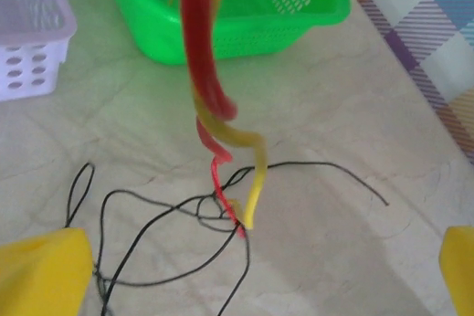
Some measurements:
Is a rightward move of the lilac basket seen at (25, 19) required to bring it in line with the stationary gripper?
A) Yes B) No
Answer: A) Yes
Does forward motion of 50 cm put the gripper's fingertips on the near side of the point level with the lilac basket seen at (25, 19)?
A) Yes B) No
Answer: B) No
